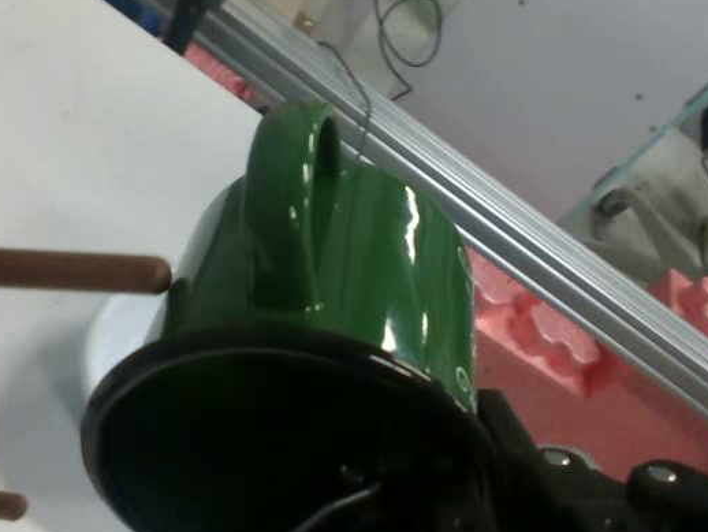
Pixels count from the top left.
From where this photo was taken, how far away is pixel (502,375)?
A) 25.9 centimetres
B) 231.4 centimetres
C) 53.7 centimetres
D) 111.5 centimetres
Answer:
D) 111.5 centimetres
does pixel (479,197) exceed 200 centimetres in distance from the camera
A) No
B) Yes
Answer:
A) No
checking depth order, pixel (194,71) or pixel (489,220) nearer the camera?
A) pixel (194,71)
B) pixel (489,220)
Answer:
A) pixel (194,71)
